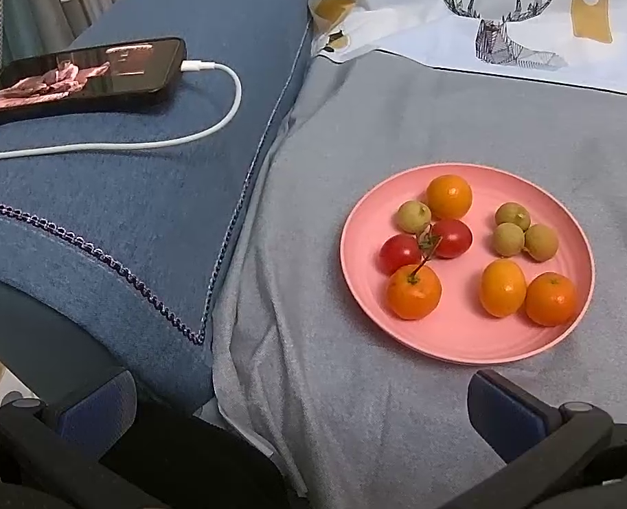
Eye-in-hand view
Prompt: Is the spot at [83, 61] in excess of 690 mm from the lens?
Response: no

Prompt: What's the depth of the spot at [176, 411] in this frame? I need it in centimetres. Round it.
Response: The distance between the lens and the spot at [176, 411] is 31 cm.

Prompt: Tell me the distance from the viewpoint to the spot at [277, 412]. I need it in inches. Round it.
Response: The distance from the camera to the spot at [277, 412] is 13 in.

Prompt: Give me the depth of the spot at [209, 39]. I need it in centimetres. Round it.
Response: In camera coordinates, the spot at [209, 39] has a depth of 41 cm.

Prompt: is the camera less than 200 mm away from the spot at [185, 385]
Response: no

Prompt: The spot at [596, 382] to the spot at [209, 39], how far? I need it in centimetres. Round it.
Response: Straight-line distance, the spot at [596, 382] to the spot at [209, 39]: 41 cm.

